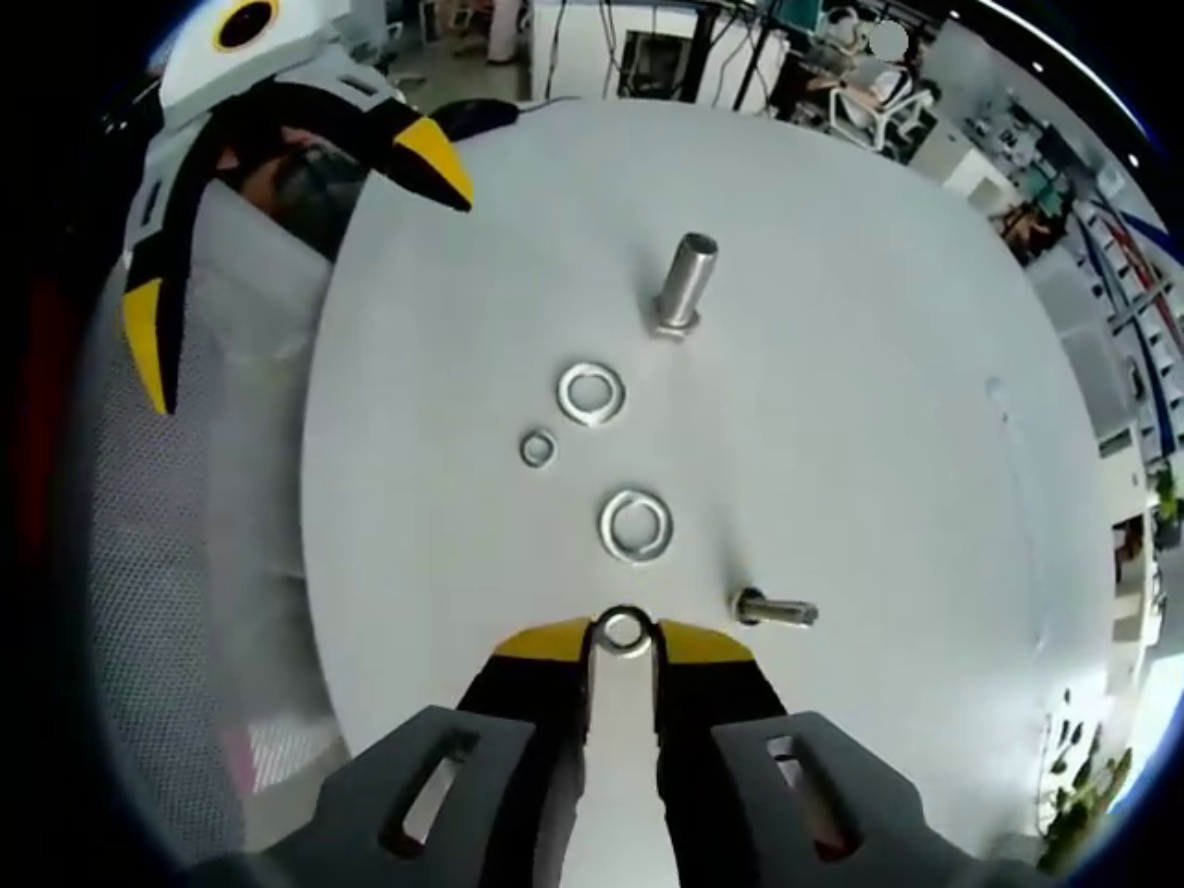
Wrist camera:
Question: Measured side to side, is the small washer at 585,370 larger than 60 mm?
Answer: No

